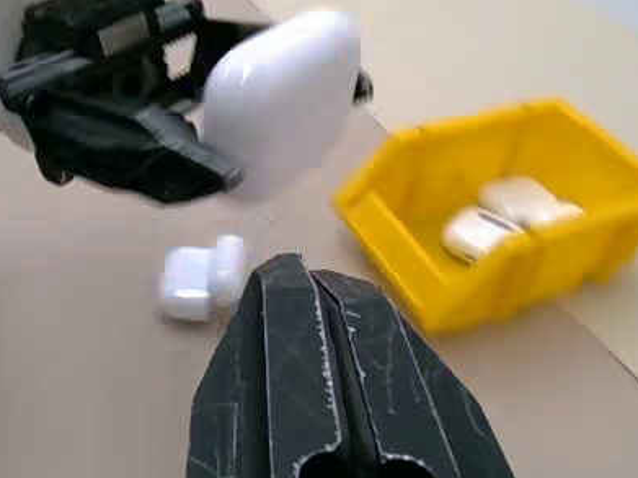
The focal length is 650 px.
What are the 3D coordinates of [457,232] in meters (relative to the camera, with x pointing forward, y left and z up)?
(0.402, -0.083, 0.004)

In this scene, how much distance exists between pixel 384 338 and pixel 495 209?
0.369 meters

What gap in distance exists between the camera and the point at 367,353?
0.228 feet

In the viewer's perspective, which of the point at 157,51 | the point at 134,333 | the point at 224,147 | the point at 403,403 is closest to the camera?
the point at 403,403

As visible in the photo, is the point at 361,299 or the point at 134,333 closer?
the point at 361,299

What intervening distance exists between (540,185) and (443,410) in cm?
40.2

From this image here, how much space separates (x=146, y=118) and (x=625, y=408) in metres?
0.310

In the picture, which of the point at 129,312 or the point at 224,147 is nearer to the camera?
the point at 224,147

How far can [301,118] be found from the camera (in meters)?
0.172

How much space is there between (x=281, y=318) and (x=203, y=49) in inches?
6.71

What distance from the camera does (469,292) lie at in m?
0.339

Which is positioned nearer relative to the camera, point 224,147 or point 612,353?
point 224,147

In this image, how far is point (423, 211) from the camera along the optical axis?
420mm

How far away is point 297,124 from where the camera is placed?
172 millimetres

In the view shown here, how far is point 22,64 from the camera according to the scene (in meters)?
0.192

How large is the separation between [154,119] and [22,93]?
0.140ft

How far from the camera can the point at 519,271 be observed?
35.2 cm

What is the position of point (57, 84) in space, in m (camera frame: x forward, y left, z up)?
(0.184, 0.077, 0.046)

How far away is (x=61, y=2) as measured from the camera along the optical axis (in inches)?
7.99

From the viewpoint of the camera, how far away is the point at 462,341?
1.228 feet

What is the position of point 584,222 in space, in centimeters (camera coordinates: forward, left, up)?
(35.3, -13.9, 0.8)

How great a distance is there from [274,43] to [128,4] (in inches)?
2.71

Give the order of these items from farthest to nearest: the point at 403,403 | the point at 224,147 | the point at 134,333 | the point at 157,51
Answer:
the point at 134,333 > the point at 157,51 > the point at 224,147 > the point at 403,403
